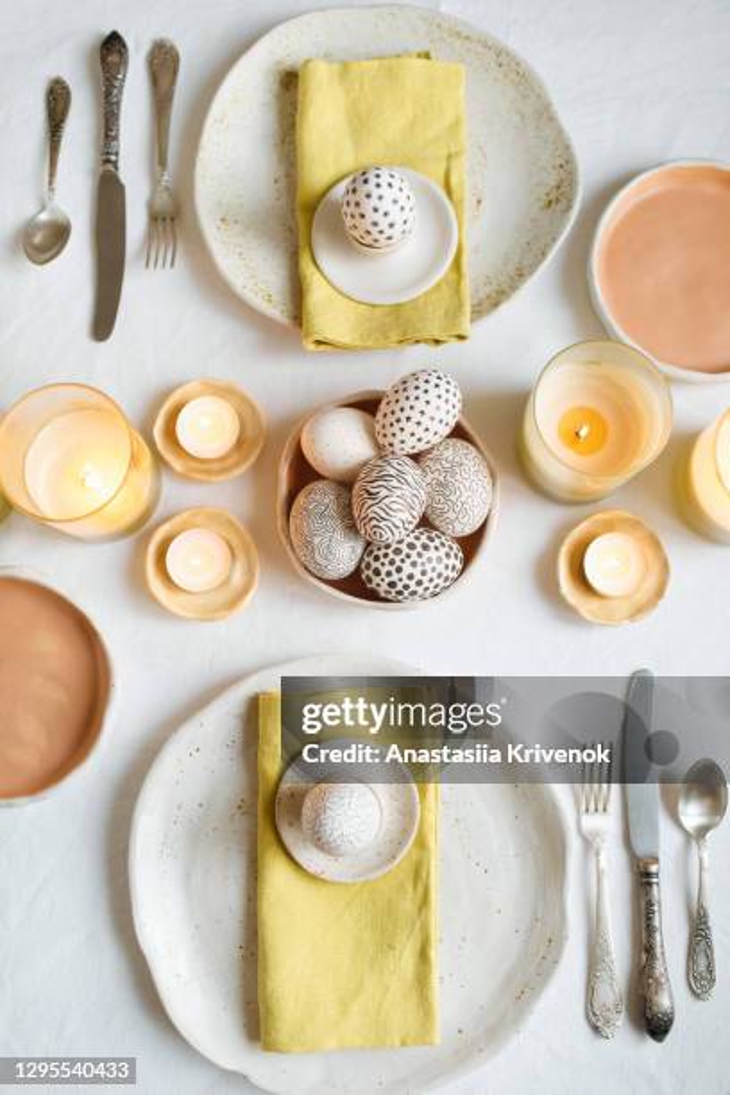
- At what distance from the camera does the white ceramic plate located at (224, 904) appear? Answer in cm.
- about 93.8 cm
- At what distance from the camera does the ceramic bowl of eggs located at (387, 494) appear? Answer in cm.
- about 87.5 cm
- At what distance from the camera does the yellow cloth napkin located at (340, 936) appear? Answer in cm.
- about 91.3 cm
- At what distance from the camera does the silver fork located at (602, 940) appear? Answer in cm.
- about 92.7 cm
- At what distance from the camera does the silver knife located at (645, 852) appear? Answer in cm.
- about 93.3 cm
